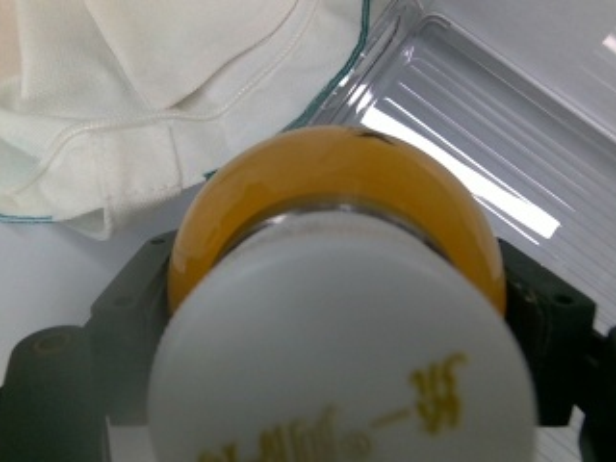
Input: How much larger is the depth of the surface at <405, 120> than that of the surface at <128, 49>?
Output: Approx. 0.064 m.
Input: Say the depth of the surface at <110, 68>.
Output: Approx. 0.159 m.
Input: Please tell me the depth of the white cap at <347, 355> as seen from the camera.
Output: Approx. 0.059 m.
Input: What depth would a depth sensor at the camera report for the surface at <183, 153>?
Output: Approx. 0.138 m.
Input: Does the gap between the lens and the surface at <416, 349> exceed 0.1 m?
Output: Nope.
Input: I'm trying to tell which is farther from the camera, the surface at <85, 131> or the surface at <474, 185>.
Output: The surface at <474, 185>.
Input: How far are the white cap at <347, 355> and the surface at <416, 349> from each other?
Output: Approx. 0.010 m.
